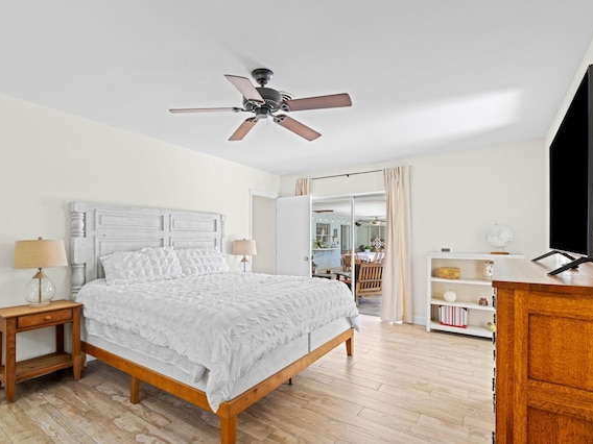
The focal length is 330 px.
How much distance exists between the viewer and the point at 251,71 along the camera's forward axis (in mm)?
2456

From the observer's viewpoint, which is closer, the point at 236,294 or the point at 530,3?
the point at 530,3

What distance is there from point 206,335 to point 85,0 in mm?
2014

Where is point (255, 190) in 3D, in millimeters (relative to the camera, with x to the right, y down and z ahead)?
(-747, -572, 5921)

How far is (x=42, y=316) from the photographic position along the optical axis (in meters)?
2.74

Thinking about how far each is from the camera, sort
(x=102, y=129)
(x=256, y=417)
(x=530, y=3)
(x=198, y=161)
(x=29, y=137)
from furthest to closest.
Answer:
(x=198, y=161)
(x=102, y=129)
(x=29, y=137)
(x=256, y=417)
(x=530, y=3)

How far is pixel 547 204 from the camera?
428cm

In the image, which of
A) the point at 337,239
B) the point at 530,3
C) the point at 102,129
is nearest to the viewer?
the point at 530,3

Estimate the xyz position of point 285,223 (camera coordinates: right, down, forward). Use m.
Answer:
(-0.21, 0.03, 6.24)

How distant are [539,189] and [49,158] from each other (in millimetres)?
5680

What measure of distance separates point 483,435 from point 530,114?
9.83 ft

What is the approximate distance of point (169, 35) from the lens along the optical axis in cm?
202

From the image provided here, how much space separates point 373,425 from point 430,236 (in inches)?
131

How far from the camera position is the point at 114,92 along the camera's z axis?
2.82m

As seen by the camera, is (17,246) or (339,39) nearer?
(339,39)

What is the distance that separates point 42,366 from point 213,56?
2.97 m

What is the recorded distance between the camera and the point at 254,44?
2128 mm

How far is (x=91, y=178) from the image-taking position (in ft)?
11.5

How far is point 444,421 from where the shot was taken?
2447 mm

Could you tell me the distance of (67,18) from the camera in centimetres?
184

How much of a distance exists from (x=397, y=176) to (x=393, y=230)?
33.7 inches

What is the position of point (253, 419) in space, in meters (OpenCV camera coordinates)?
(-0.32, 1.45, 2.41)

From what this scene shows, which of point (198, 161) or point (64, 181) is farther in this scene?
point (198, 161)
